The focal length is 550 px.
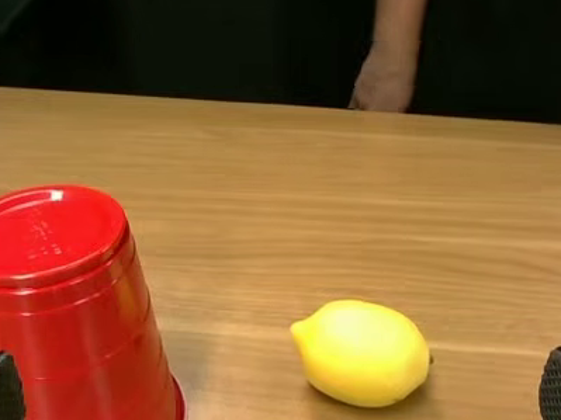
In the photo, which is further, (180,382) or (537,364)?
(537,364)

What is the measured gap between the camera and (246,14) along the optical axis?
1.996 feet

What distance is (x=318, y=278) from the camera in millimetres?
362

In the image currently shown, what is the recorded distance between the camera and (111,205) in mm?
213

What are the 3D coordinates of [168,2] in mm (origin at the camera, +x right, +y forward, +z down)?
(-127, 612, -235)

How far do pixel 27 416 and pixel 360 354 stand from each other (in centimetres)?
14.3

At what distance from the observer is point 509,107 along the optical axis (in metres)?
0.625

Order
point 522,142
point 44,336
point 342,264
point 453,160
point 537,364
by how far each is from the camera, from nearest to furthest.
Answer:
point 44,336, point 537,364, point 342,264, point 453,160, point 522,142

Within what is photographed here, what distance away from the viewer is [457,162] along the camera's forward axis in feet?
1.698

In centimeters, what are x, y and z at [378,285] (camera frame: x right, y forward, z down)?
(6.4, 35.8, 4.9)

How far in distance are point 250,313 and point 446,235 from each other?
169 mm

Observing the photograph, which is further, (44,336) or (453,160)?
(453,160)

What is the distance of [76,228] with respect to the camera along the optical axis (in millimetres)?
202

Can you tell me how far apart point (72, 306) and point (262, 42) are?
49.2 cm

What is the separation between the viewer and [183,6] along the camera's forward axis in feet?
2.008

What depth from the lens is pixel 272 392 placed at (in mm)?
282

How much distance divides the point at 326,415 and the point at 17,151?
0.374 metres

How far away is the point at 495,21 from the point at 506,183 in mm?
205

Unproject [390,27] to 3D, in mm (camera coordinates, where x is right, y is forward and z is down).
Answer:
(119, 594, -199)

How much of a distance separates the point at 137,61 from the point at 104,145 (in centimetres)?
18.3

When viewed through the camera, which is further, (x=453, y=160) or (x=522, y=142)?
(x=522, y=142)

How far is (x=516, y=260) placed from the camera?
1.279 feet

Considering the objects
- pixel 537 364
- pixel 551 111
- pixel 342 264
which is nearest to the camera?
pixel 537 364
